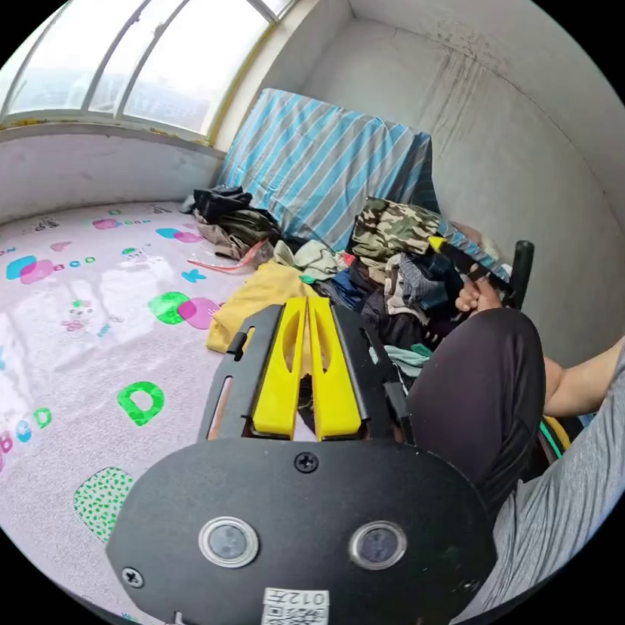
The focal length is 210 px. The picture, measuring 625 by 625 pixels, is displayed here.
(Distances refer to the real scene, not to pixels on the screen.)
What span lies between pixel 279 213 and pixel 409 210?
2.534 feet

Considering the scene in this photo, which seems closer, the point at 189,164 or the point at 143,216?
the point at 143,216

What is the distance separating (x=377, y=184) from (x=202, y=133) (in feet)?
4.90

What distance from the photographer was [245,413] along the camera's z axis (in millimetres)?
65

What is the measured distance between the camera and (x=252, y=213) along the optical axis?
992 millimetres

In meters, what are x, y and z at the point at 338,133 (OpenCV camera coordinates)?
(0.175, -1.073, 1.008)

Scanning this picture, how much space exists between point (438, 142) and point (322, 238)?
61.77 inches

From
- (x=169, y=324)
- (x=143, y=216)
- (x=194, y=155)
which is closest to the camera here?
(x=169, y=324)

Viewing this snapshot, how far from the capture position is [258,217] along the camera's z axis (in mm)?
990

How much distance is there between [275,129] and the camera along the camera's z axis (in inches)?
43.48

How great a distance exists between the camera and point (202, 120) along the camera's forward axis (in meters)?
1.14

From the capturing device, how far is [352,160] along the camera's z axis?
3.387 ft

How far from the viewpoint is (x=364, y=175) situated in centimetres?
103.5

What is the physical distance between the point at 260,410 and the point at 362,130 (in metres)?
1.46

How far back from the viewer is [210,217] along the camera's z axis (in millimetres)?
958

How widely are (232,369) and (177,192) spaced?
1728mm

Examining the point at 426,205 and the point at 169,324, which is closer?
the point at 169,324

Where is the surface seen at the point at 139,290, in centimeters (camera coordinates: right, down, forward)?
(-52.9, -6.0, 51.6)

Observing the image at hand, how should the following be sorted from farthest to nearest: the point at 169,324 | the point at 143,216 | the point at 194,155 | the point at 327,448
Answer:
the point at 194,155 > the point at 143,216 > the point at 169,324 > the point at 327,448

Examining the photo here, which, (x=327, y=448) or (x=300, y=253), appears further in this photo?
(x=300, y=253)

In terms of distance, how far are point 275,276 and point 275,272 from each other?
0.05 meters

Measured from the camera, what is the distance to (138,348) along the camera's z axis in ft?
1.28

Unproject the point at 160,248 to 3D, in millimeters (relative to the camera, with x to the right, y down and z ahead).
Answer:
(-647, -267, 738)
